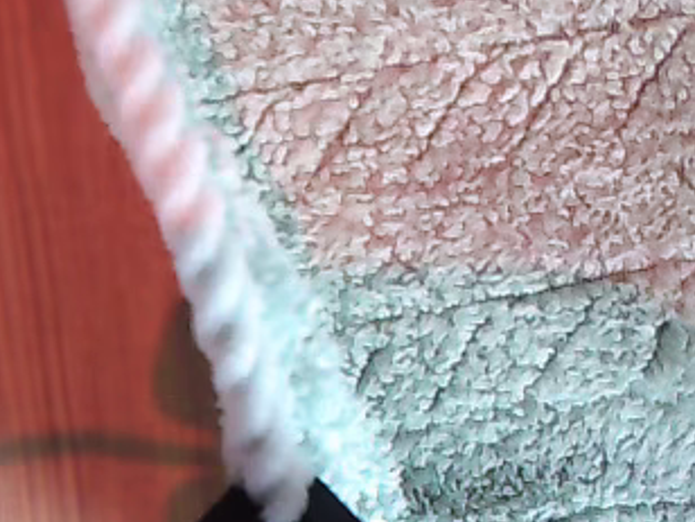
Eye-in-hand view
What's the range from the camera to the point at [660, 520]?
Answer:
0.180 m
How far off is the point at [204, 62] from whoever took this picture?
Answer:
0.163 m
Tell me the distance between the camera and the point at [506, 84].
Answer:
0.173 m
